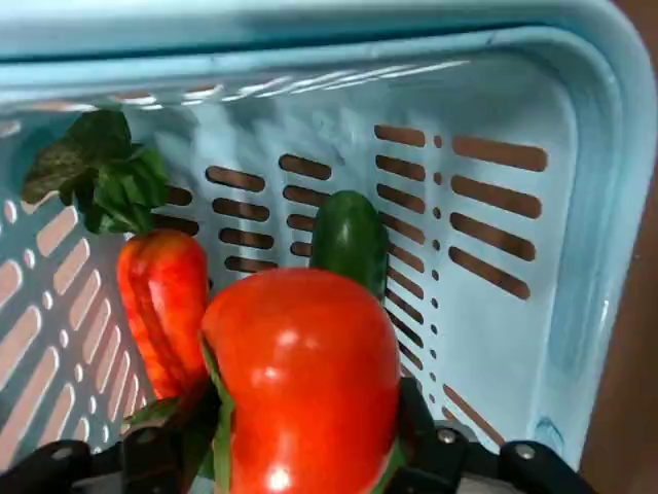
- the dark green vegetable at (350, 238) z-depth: 21.9 cm.
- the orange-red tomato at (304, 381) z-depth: 11.3 cm.
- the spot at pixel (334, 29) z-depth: 7.1 cm.
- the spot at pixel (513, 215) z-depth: 14.8 cm.
